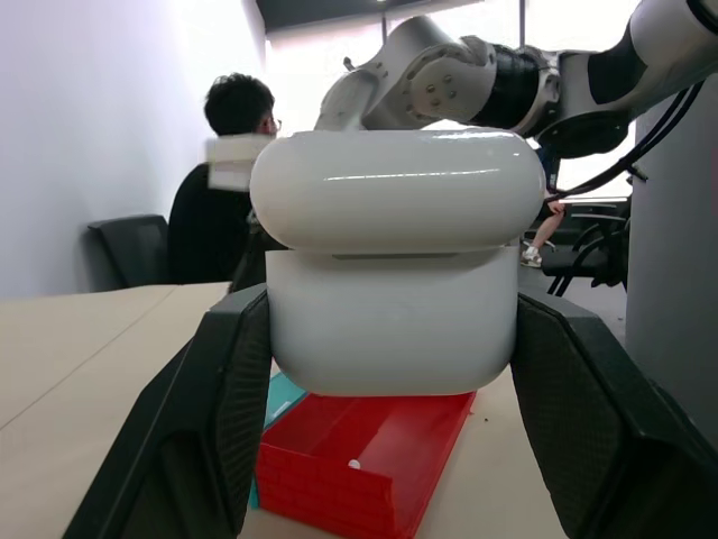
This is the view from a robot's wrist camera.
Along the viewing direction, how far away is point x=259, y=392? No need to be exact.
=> 8 cm.
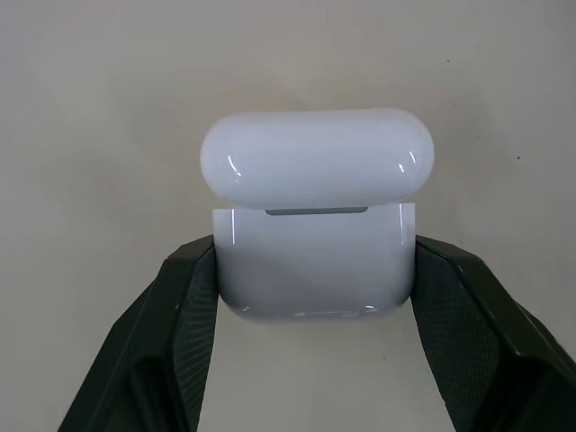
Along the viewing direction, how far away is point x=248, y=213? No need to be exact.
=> 8 cm.
